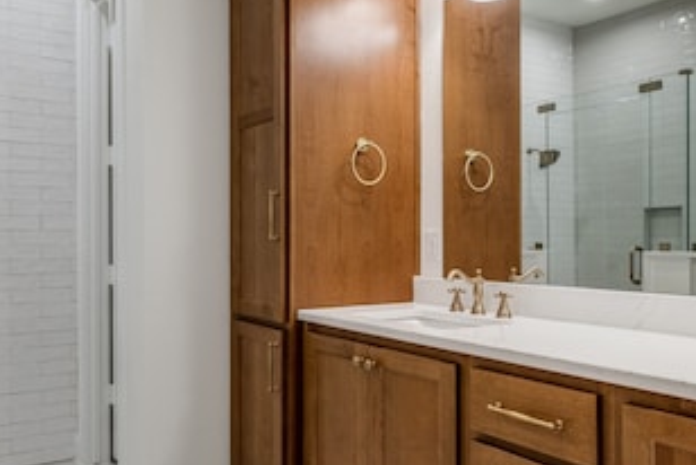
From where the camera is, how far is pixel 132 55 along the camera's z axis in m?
2.30

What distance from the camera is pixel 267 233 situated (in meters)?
2.19

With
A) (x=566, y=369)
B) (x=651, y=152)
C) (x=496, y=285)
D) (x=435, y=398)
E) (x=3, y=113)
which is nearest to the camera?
(x=566, y=369)

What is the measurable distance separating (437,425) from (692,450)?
24.1 inches

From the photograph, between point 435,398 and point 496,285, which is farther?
point 496,285

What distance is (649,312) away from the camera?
1.82 meters

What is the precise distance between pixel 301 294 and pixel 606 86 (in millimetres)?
1172

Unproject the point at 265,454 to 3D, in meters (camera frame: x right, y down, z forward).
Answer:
(-0.31, 0.81, 2.18)

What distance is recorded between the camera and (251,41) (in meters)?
2.28

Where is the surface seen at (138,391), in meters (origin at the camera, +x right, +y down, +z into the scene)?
(-0.80, 0.60, 2.20)

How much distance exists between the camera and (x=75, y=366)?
3.03 meters

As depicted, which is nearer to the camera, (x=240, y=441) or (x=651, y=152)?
(x=651, y=152)

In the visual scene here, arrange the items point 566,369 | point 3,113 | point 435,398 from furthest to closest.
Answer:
1. point 3,113
2. point 435,398
3. point 566,369

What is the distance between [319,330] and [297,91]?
0.83 m

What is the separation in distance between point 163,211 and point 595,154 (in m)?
1.49

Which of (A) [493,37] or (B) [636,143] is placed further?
(A) [493,37]

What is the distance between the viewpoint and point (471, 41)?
236 cm

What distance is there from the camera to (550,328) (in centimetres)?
187

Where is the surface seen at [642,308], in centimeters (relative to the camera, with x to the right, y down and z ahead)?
(81, 22, 184)

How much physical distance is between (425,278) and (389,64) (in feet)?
2.76

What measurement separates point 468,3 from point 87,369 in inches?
95.4

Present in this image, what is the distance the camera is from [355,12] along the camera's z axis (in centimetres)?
230

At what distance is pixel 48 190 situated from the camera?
3.00 meters
